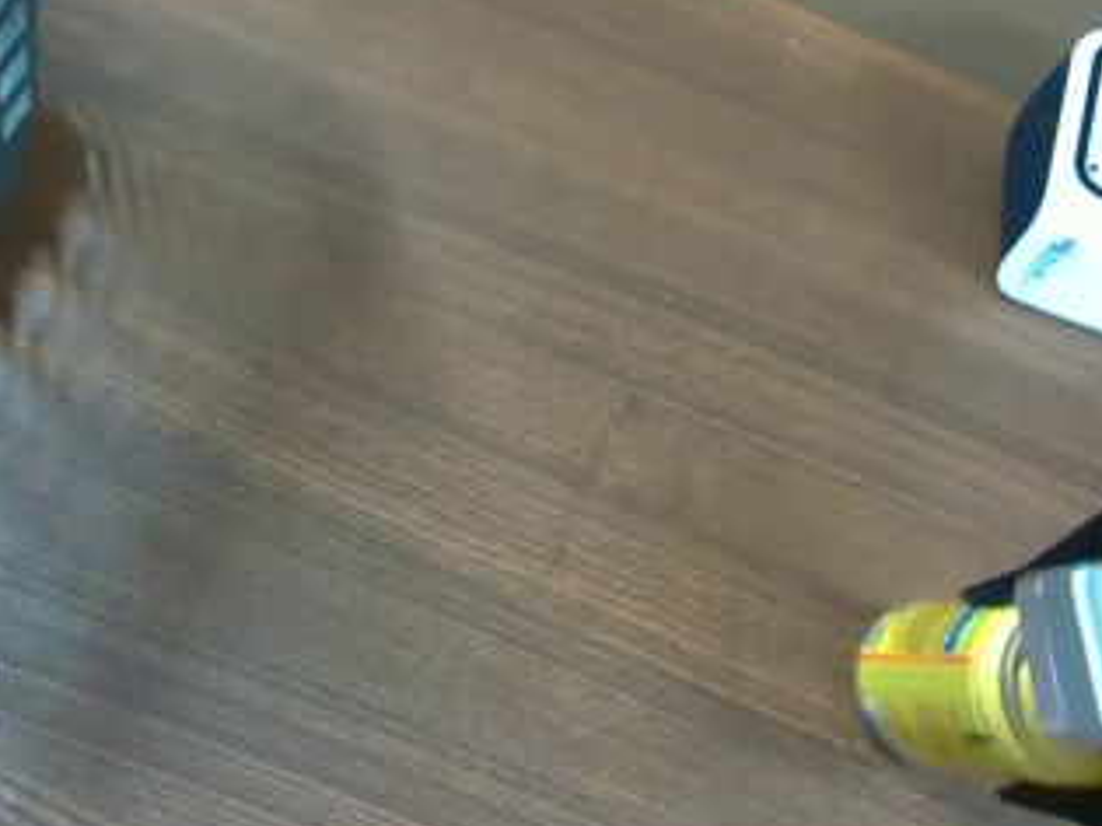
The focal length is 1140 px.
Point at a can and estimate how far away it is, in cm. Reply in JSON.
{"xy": [946, 684], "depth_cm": 36.4}
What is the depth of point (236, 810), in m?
0.357
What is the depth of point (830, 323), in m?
0.522
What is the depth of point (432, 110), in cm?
53.7
